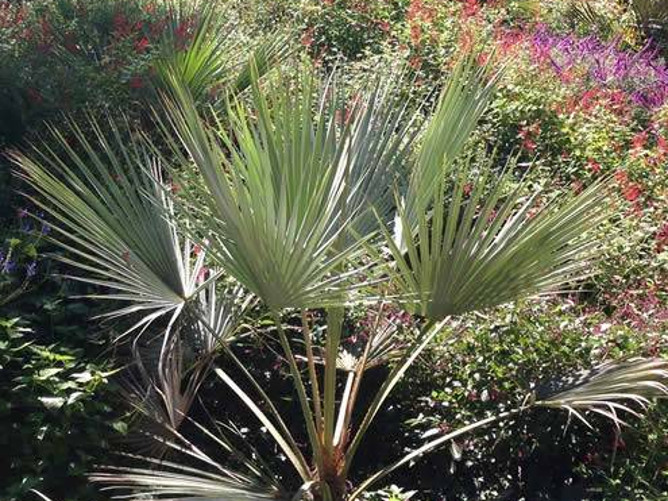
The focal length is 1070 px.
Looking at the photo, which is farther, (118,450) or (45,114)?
(45,114)

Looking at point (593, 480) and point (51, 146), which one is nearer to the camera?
point (593, 480)

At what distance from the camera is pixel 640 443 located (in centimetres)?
415

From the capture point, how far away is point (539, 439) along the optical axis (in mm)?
4164

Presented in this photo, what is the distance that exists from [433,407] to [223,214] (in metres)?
1.61

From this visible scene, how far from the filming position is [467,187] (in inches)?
234

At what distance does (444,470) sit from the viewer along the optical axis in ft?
13.9

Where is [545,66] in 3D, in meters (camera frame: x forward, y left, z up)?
(7.72, -1.53, 1.32)

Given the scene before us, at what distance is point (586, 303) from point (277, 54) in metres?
2.22

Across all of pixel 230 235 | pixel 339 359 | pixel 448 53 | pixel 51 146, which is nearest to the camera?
pixel 230 235

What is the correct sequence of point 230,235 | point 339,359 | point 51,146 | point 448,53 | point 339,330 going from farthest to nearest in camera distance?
point 448,53
point 51,146
point 339,359
point 339,330
point 230,235

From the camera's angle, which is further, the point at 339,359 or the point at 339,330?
the point at 339,359

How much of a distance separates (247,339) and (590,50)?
18.1 ft

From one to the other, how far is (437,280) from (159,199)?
1.35m

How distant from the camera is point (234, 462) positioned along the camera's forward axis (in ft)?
14.2

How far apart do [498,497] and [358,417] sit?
84 cm

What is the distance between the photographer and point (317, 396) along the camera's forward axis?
3.68 meters

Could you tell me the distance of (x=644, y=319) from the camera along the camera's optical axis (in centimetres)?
464

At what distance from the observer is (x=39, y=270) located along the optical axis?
4.78m

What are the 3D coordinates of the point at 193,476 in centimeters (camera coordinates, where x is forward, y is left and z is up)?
(374, 49, -78)

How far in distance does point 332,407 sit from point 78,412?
984 millimetres

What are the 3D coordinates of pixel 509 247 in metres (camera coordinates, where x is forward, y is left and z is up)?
(3.24, -0.53, 0.01)

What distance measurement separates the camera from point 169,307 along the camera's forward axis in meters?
3.70
